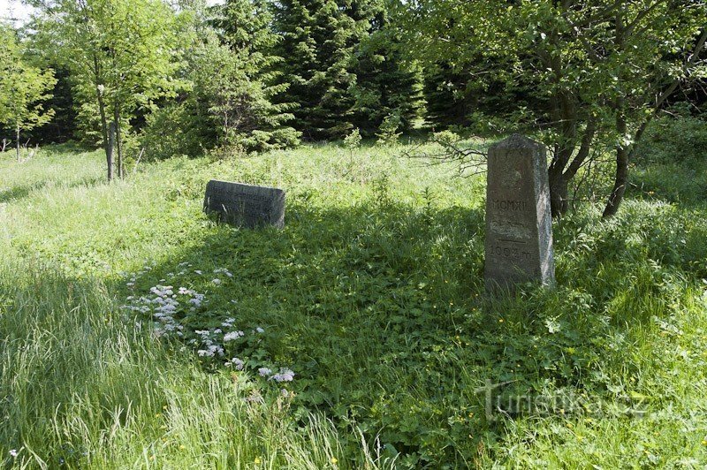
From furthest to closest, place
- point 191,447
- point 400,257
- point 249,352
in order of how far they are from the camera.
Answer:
point 400,257
point 249,352
point 191,447

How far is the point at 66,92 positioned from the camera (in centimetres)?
3416

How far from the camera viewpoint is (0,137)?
3428 cm

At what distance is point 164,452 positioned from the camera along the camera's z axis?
7.11 feet

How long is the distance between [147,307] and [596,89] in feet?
15.8

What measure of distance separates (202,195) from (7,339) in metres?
6.45

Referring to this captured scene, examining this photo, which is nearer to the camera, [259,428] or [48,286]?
[259,428]

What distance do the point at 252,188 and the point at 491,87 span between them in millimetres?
11537

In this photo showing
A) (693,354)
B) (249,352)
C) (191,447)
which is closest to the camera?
(191,447)

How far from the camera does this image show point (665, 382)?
2.62m

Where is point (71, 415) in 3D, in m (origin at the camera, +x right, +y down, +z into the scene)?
(-1.53, 0.98, 2.32)

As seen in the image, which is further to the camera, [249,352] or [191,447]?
[249,352]

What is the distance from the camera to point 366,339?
11.8 feet

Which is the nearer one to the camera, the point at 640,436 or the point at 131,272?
the point at 640,436

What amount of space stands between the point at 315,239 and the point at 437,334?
115 inches

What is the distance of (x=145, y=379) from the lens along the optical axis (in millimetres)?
2717

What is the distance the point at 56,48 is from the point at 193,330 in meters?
11.4

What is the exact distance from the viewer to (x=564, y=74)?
16.2 feet

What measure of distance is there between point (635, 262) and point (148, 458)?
4288 millimetres

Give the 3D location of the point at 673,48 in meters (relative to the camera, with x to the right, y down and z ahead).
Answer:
(3.47, -2.02, 4.65)

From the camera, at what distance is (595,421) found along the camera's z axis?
7.72ft

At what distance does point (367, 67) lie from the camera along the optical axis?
68.6 ft

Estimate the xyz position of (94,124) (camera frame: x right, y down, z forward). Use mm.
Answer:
(-16190, -6923, 26797)
